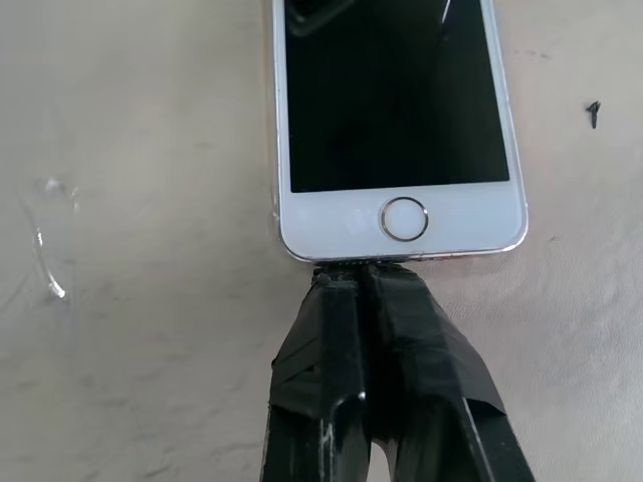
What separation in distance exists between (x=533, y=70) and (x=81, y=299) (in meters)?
0.136

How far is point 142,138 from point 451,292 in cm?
9.3

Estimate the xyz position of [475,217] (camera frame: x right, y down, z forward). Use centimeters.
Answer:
(3.9, -0.6, 9.6)

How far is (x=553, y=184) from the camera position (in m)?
0.103

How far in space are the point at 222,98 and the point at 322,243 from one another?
0.165ft

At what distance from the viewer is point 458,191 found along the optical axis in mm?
96

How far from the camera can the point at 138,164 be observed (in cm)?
10.9

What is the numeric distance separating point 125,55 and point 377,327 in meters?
0.106

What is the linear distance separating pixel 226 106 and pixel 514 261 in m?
0.086

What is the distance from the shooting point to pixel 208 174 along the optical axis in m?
0.106

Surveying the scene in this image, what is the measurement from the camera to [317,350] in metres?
0.062

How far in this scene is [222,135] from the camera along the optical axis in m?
0.107

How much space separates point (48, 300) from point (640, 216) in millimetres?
156

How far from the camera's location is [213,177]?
0.105 m

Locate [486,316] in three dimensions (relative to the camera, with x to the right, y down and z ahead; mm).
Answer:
(42, 19, 97)

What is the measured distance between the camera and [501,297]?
9.8cm

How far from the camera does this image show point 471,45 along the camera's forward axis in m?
0.104

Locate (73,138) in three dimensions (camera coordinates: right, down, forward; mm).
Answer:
(-68, -29, 110)
